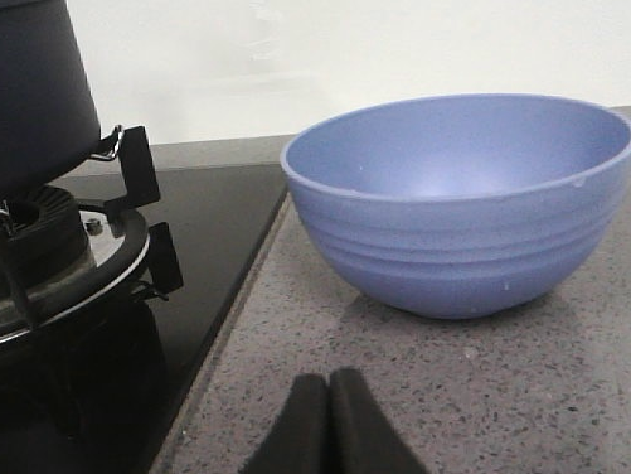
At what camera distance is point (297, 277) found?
32.7 cm

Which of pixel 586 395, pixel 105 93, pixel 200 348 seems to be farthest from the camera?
pixel 105 93

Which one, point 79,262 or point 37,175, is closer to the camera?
point 37,175

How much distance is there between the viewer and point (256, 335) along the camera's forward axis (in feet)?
0.922

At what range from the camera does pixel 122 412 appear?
0.780 feet

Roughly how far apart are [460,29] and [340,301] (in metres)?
0.349

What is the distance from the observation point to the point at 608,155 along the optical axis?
0.265 meters

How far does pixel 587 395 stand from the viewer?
0.219m

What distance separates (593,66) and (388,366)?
432mm

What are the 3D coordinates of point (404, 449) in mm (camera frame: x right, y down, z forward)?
(12, 29, 85)

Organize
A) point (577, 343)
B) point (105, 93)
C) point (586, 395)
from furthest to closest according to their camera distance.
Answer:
point (105, 93)
point (577, 343)
point (586, 395)

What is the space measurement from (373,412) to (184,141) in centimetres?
54.7

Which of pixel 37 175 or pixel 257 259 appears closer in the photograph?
pixel 37 175

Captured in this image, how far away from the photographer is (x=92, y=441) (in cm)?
22.5

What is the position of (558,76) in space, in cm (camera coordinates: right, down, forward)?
(22.1, -14.6, 56.1)

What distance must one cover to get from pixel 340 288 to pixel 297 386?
0.675 ft

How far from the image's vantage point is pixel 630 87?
56.2cm

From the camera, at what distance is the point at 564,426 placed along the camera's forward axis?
0.676 feet

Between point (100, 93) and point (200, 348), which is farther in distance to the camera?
point (100, 93)

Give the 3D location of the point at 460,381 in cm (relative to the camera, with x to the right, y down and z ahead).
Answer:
(5.5, 5.5, 23.4)

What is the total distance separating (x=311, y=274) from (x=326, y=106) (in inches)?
11.56

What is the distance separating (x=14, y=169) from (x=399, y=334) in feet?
0.622

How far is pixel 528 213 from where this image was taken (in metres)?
0.206
